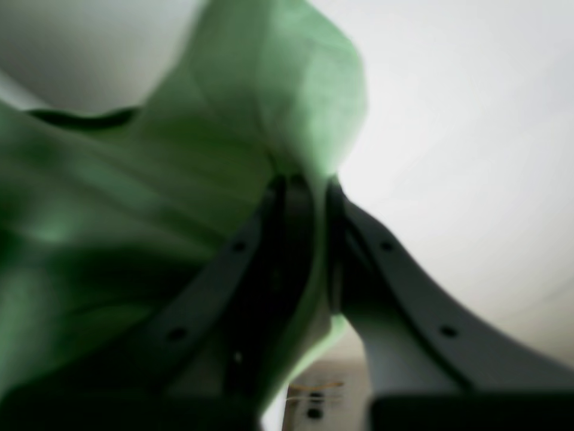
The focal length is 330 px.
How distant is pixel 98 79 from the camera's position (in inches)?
20.59

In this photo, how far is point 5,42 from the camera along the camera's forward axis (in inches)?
19.53

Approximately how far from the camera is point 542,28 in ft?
1.17

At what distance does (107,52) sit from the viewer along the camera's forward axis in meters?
0.49

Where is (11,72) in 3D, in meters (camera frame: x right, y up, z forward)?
(-0.421, 0.220, 0.533)

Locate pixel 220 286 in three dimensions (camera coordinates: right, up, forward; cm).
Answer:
(-1.4, -1.5, 7.3)

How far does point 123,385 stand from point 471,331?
0.191 ft

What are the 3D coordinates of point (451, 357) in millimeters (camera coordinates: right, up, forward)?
(27, -23, 51)

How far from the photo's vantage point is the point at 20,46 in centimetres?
49.8

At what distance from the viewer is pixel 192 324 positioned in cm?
6.3

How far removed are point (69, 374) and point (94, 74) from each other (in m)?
0.58

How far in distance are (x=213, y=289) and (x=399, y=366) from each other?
4.2 cm

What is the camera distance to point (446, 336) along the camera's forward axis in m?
0.06

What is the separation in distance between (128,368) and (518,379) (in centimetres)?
6.0

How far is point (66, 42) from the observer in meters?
0.49

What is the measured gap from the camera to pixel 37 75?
52.9 cm
